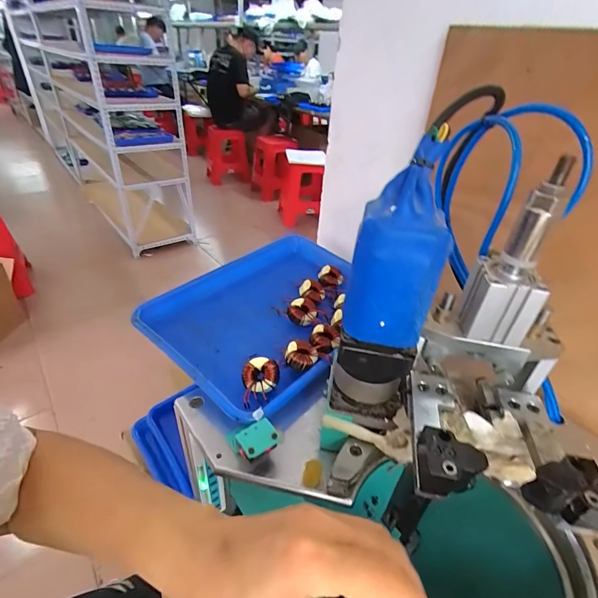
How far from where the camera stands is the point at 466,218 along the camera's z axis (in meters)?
0.461

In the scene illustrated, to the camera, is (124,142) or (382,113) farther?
(124,142)

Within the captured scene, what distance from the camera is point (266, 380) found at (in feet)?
1.308

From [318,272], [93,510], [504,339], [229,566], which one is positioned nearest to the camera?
[229,566]

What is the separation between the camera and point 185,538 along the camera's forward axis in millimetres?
222

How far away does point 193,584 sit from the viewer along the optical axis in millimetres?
199

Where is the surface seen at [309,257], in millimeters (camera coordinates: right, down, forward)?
(18, -74, 633)

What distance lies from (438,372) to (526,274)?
115 mm

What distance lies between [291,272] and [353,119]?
11.52 inches

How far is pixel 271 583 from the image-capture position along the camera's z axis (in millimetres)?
183

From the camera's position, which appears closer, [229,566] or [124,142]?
[229,566]

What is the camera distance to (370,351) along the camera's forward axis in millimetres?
279

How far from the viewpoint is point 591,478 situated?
223 mm

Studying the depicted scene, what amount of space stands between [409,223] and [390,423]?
191 mm

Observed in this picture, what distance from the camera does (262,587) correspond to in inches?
7.26

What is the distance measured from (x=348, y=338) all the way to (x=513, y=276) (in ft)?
0.448

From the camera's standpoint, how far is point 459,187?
0.427 metres

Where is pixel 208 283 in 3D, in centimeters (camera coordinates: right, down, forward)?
(-14.4, -2.5, 56.1)

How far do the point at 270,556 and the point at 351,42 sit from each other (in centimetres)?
60.0

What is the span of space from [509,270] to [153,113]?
8.855 feet

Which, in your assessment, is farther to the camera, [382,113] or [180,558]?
[382,113]

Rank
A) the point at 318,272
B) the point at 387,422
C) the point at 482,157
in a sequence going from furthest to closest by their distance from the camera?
the point at 318,272 > the point at 482,157 > the point at 387,422

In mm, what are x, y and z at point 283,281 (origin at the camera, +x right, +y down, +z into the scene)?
(-26, -29, 596)
